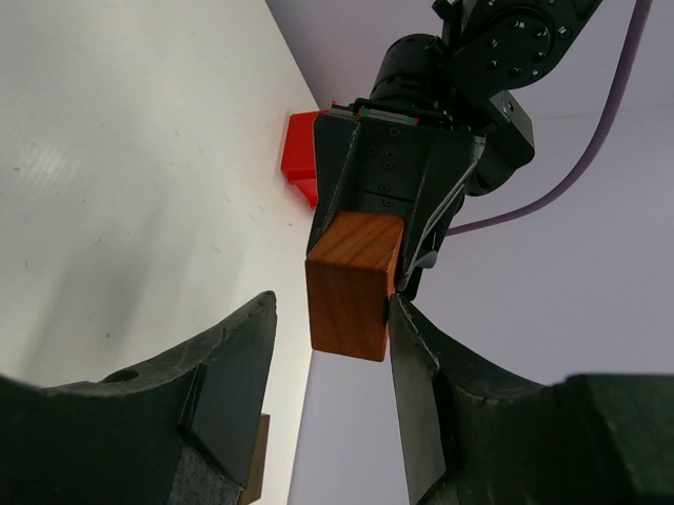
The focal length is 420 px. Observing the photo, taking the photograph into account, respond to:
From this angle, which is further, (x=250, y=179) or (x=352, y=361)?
(x=352, y=361)

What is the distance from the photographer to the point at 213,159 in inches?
18.63

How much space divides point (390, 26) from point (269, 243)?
394 millimetres

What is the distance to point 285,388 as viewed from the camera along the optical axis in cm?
62.4

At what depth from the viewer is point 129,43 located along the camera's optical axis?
0.364 meters

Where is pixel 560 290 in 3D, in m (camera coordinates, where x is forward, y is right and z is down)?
(0.640, 0.334, 0.063)

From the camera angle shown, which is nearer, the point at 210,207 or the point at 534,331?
the point at 210,207

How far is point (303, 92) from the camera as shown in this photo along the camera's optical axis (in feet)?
2.324

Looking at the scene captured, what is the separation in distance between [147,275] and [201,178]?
0.422 feet

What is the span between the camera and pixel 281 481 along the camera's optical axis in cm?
60.8

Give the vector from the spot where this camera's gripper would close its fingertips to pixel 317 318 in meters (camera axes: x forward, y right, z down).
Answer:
(0.008, -0.005, 0.007)

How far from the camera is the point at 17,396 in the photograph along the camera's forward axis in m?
0.039

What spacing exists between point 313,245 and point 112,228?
0.262 metres

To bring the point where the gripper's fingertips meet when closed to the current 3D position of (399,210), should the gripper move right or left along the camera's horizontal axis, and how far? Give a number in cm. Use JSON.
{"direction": "right", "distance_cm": 2.9}

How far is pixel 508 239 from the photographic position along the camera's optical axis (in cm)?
70.4

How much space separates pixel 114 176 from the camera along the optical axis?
34.8 centimetres

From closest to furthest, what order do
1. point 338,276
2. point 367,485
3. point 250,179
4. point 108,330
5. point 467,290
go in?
point 338,276 → point 108,330 → point 250,179 → point 367,485 → point 467,290

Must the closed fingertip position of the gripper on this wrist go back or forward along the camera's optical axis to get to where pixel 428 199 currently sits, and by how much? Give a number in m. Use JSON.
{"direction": "forward", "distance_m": 0.027}

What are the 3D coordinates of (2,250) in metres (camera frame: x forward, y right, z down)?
(0.266, -0.223, 0.000)

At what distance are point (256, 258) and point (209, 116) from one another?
189 millimetres

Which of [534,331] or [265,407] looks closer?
[265,407]

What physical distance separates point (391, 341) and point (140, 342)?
31.3 centimetres

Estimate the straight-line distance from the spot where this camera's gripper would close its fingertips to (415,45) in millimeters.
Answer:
199

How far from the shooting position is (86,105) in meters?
0.325

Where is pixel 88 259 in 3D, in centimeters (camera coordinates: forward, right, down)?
(32.4, -20.2, 0.7)

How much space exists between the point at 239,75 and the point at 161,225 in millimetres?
242

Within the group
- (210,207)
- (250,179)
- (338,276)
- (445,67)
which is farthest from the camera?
(250,179)
